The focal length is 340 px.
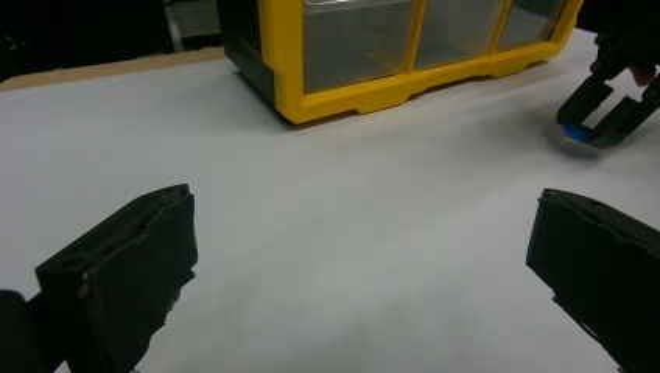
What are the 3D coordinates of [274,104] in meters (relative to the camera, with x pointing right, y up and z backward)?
(-0.046, 0.068, -0.280)

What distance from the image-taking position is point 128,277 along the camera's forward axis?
0.201 feet

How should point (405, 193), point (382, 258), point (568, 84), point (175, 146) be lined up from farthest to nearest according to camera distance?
point (568, 84) → point (175, 146) → point (405, 193) → point (382, 258)

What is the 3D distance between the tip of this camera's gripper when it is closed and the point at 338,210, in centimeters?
10.4

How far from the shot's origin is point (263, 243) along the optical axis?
0.195 meters

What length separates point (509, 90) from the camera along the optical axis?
14.45 inches

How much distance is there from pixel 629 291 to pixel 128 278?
0.094 m

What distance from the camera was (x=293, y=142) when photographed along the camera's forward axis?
0.897 feet

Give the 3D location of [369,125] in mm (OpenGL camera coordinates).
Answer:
(35, 55, -299)

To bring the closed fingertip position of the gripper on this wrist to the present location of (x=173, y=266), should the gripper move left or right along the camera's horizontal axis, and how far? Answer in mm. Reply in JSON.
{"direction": "left", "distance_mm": 45}

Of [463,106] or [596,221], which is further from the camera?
[463,106]

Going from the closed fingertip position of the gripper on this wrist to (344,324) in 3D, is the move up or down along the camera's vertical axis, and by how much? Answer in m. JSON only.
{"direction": "down", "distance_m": 0.058}

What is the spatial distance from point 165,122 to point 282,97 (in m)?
0.109

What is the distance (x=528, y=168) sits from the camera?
262 mm

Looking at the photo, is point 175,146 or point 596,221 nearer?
point 596,221

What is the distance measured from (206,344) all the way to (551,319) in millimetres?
167

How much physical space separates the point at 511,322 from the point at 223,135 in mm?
235

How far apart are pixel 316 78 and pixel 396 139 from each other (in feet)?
0.272

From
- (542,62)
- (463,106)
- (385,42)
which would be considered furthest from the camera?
(542,62)

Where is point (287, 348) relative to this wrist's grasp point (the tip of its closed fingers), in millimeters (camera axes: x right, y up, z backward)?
(-29, -65, -37)

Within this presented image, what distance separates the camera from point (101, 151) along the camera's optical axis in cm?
25.3

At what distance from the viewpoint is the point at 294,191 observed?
0.229m

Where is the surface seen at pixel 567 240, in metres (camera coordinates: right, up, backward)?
(0.054, -0.012, -0.077)

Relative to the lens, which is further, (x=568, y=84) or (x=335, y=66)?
(x=568, y=84)

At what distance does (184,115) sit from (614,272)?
306 mm

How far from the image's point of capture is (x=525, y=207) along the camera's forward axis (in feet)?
0.748

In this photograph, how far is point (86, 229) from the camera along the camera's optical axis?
196 millimetres
